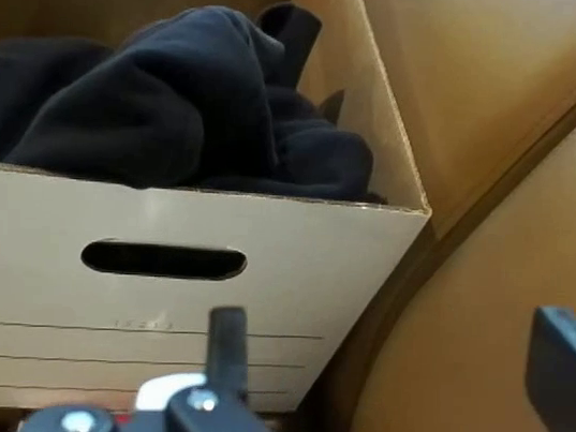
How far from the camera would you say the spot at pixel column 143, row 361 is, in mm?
525mm
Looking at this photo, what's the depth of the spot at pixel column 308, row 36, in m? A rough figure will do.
0.59m
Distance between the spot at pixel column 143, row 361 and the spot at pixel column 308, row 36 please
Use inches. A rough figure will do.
10in
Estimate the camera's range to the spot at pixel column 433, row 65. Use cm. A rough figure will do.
56cm
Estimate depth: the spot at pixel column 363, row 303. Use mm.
527mm
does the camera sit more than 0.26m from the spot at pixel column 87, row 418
No
